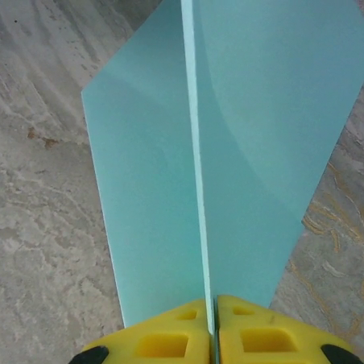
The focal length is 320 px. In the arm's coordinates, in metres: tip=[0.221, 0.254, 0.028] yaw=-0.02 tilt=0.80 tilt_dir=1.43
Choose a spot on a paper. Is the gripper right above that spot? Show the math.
Paper: at (259, 121)
Spot straight below the gripper: (210, 311)
Error right in the image ≈ 0.018 m
Error up in the image ≈ 0.067 m
Image right, in the arm's axes = (cos(yaw), sin(yaw)) = (cos(-0.02), sin(-0.02)) = (1.000, -0.020)
Image up, in the arm's axes = (-sin(yaw), cos(yaw)) = (0.020, 1.000)
Move = error right × image right + error up × image up = 0.018 × (1.000, -0.020) + 0.067 × (0.020, 1.000) = (0.019, 0.067) m
Target = tip + move = (0.221, 0.254) + (0.019, 0.067) = (0.240, 0.321) m
Distance to move = √(0.019² + 0.067²) = 0.070 m
Lined up (within 0.02 m)? 0.070 ≥ 0.02, so no
